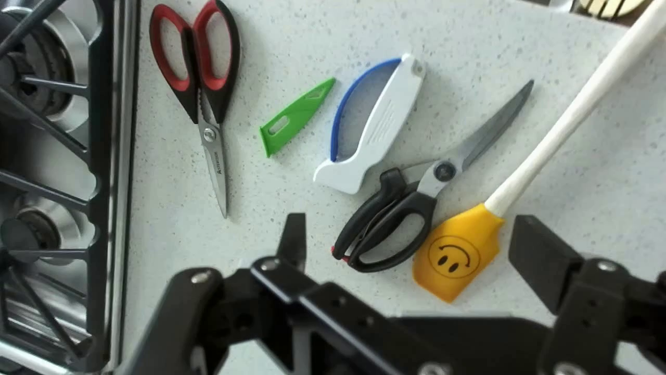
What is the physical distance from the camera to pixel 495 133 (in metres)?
0.332

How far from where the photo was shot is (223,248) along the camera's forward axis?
0.446 meters

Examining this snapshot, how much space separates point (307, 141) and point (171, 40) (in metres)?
0.164

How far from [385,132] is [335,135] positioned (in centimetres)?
5.1

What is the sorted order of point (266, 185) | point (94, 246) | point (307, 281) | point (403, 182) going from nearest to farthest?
point (307, 281), point (403, 182), point (266, 185), point (94, 246)

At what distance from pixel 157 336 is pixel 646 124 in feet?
1.232

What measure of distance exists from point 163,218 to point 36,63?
0.686 feet

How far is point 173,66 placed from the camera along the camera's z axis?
1.257 ft

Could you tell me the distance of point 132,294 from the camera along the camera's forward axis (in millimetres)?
506

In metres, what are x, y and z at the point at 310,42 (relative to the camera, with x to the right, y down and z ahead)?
(-0.023, -0.132, 0.346)

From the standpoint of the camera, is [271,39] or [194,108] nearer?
[271,39]

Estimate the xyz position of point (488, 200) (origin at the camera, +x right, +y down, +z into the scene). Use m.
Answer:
(0.141, 0.011, 0.353)

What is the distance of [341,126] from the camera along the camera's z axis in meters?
0.365

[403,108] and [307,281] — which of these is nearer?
[307,281]

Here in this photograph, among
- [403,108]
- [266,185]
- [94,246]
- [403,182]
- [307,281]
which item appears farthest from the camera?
[94,246]

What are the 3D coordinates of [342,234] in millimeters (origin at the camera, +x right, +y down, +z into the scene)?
(7, 46, 386)

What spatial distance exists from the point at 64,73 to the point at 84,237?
0.216 m

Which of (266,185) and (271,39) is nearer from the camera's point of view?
(271,39)

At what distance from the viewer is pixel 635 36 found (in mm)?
286

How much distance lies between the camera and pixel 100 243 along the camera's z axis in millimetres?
443

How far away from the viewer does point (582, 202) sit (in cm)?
33.9

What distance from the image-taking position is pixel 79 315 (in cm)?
51.5

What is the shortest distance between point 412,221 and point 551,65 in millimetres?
179
